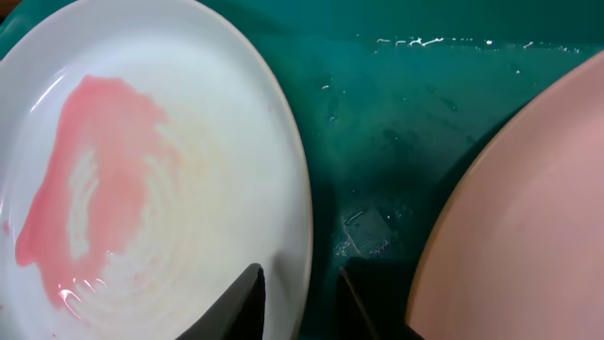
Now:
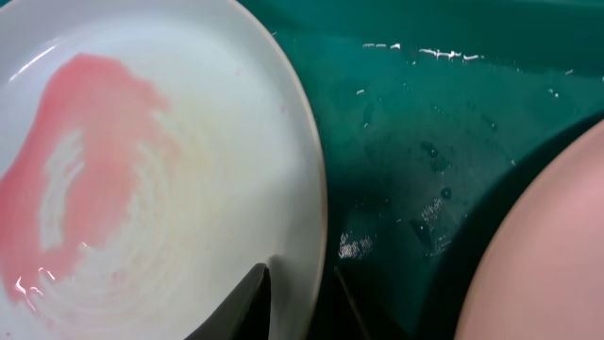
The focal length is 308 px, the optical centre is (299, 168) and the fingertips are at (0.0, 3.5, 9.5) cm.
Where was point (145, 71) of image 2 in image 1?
[144, 85]
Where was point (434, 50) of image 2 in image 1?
[393, 38]
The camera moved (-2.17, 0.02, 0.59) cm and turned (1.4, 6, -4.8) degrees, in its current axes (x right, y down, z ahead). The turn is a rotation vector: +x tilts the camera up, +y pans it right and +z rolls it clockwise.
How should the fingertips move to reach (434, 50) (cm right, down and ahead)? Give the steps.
Match in image 1: (393, 38)
Lens distortion: small
With the camera's turn undone = (393, 38) rotated by (-1.4, -6, 4.8) degrees = (368, 57)
Parallax in x = 368 - 434 = -66 px
Pixels from centre = 368 - 299 = 69 px
Depth = (focal length * move right - pixels from centre * move ahead) / parallax = (308 * (-2.17) - 69 * 0.59) / (-66) = (-668.36 - 40.71) / (-66) = -709.07 / (-66) = 10.7 cm
Right of the camera = (x - centre x) * depth / focal length = (434 - 299) * 10.7 / 308 = 4.7 cm
Down from the camera = (y - centre y) * depth / focal length = (50 - 168) * 10.7 / 308 = -4.1 cm
Offset = (right, down, depth) - fingertips = (4.7, -4.1, 10.7) - (0.0, 3.5, 9.5) = (4.7, -7.6, 1.2) cm
Between the fingers? no
